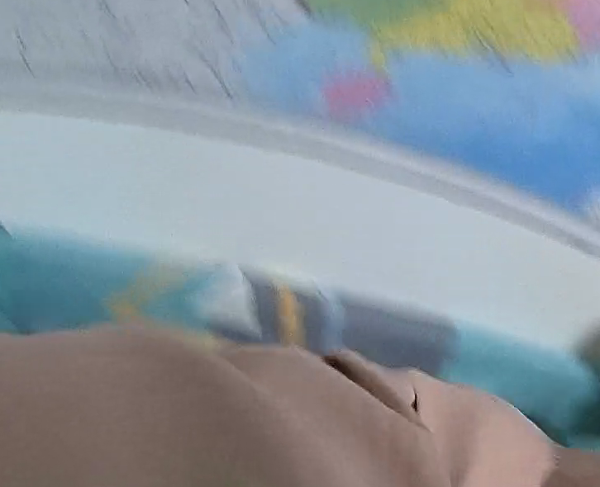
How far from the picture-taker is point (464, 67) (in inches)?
10.56

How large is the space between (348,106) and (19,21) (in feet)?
0.648

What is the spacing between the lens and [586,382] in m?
0.359

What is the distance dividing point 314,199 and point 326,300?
0.068 meters

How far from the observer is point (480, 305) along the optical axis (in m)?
0.347

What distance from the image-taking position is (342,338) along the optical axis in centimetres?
33.6

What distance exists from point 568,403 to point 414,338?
156mm

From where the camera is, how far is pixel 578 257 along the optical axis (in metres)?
0.326

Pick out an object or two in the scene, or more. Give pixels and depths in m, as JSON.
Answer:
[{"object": "white wall", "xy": [138, 190], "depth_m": 0.305}, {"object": "teal bed cover", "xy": [518, 371], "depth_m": 0.352}]

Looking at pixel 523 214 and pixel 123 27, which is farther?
pixel 523 214

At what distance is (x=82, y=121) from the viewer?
0.923 feet

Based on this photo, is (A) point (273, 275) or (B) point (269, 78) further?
(A) point (273, 275)

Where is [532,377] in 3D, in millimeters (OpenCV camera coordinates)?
(180, 96, 354)

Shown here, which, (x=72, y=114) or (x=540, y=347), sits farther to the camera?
(x=540, y=347)

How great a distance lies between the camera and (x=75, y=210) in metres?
0.310

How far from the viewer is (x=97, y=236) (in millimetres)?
319

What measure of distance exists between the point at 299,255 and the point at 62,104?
17.8 cm

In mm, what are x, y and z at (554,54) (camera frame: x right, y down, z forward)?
(144, -119, 259)
